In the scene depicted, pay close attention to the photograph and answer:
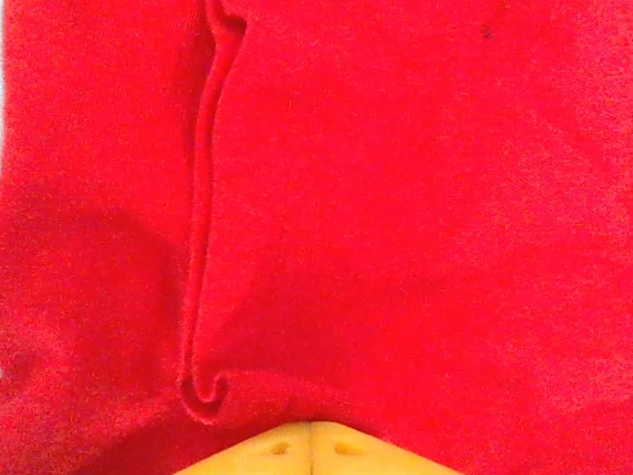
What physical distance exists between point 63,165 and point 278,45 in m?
0.04

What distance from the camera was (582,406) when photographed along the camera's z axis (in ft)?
0.38

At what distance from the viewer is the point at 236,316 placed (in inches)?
3.62

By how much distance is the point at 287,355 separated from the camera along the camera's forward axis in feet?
0.32

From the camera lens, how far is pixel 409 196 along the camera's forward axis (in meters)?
0.10

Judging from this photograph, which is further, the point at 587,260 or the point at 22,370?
the point at 587,260

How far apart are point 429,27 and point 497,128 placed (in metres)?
0.02

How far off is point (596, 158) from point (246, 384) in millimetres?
89

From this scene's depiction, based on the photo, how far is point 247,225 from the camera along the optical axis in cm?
9.3

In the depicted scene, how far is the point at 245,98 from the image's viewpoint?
0.09 metres

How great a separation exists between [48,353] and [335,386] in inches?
2.07

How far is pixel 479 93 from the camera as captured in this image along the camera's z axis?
10.3 cm

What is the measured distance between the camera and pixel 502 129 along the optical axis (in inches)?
4.10

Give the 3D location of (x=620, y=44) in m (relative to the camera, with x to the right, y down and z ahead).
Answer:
(0.065, -0.041, 0.109)

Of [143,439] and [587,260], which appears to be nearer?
[143,439]

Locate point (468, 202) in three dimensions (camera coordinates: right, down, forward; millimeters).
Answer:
(31, -7, 103)

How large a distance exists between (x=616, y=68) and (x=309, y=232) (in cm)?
7.6

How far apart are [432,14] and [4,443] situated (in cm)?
10.8

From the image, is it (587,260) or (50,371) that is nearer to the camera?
(50,371)

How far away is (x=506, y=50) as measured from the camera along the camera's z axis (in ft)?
0.34

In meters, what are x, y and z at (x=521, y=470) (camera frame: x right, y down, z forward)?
(0.045, 0.051, 0.109)
